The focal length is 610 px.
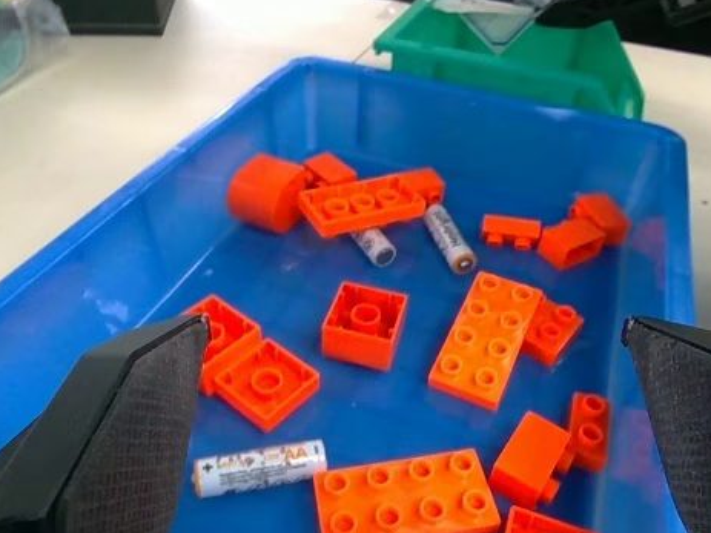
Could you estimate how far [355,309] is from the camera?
25.5 cm

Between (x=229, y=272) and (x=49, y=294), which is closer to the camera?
(x=49, y=294)

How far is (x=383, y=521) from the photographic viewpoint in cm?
19.3

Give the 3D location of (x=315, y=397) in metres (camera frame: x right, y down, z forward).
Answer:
(-0.016, 0.053, 0.243)

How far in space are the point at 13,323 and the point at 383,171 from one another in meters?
0.23

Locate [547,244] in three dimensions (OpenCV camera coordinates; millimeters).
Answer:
(97, -10, 309)

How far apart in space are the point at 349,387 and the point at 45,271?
0.12 meters

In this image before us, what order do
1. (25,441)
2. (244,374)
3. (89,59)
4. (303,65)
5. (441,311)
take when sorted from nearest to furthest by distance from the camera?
(25,441), (244,374), (441,311), (303,65), (89,59)

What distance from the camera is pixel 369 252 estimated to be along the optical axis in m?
0.30

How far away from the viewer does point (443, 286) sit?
29.5 cm

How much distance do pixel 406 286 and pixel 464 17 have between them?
236 millimetres

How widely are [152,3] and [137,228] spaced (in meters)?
0.36

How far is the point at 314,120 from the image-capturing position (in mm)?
382

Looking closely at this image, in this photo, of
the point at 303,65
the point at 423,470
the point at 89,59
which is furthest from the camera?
the point at 89,59

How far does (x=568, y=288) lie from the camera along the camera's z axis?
0.973 ft

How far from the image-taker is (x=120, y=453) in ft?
0.22

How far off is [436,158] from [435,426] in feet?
0.61

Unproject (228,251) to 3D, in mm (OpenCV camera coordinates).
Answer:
(-65, -7, 310)

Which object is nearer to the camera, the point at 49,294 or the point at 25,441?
the point at 25,441

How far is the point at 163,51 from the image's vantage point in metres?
0.53

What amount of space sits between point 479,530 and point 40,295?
6.71 inches

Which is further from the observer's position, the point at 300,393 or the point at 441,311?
the point at 441,311

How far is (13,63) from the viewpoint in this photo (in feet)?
1.49
